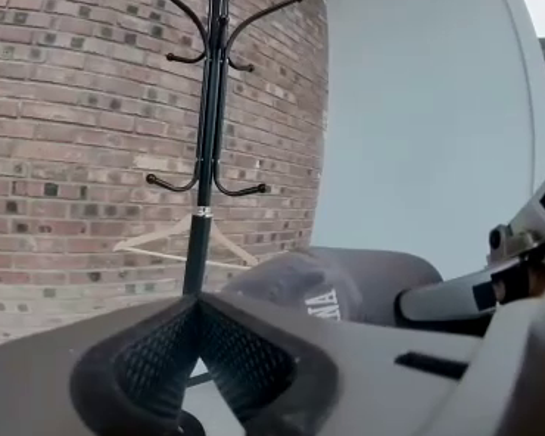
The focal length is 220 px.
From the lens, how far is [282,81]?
1018mm

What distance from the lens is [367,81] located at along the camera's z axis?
119.3cm

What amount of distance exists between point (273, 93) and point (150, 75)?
1.970ft

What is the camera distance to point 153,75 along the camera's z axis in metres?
0.58

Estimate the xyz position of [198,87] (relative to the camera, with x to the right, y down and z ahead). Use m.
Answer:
(-0.255, -0.489, 0.708)

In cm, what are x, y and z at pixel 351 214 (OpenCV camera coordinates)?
(46.3, -1.6, 135.7)

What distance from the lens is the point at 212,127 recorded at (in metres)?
0.47

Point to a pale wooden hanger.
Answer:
(155, 234)

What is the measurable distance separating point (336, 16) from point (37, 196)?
190.2cm

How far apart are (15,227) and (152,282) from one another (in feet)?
1.72

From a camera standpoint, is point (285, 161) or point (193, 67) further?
point (285, 161)

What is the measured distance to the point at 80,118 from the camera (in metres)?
0.45

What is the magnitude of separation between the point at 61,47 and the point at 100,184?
1.527 ft

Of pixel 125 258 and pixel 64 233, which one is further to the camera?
pixel 125 258

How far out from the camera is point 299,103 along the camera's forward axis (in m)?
1.15

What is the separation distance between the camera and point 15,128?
31.1 cm

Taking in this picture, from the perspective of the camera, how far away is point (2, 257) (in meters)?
0.35

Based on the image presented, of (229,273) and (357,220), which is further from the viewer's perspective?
(357,220)
